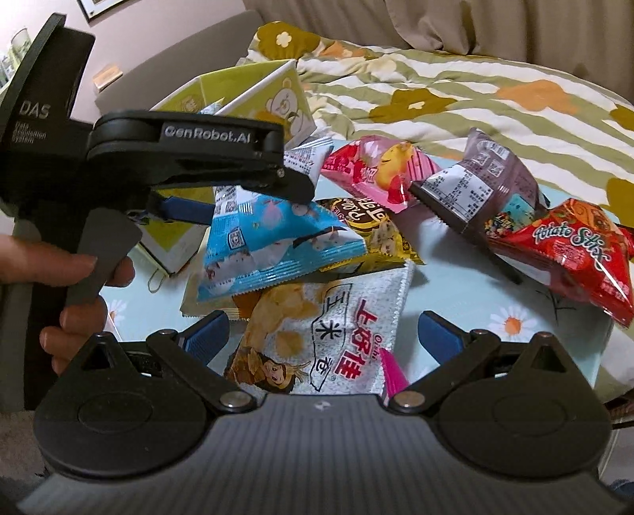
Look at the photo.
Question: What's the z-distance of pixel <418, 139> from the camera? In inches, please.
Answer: 24.9

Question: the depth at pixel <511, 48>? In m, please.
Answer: 0.820

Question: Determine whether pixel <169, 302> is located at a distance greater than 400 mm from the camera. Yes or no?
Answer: No

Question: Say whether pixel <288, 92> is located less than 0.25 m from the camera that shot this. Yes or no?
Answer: No

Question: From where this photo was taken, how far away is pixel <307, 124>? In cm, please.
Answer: 41.4

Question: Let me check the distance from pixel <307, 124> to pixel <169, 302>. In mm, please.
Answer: 311

